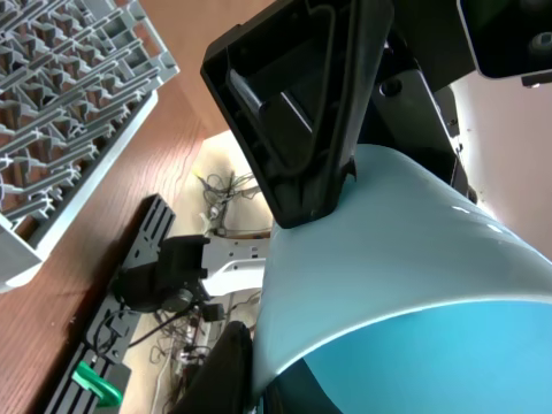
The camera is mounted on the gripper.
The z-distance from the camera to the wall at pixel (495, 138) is 3.7 metres.
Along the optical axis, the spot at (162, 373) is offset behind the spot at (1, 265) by 1.5 metres.
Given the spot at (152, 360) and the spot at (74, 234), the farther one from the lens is the spot at (152, 360).
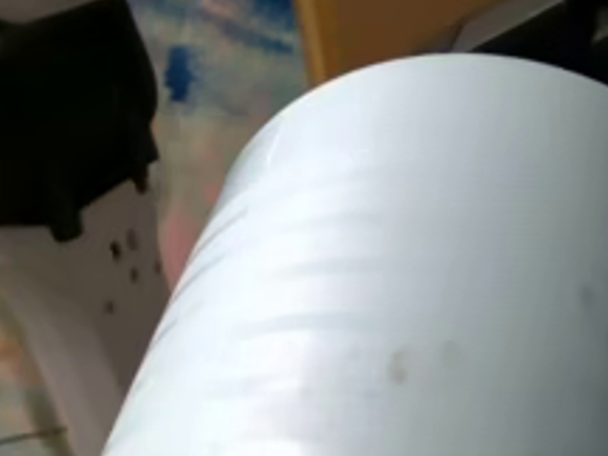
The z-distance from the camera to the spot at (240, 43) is 1.0 metres.
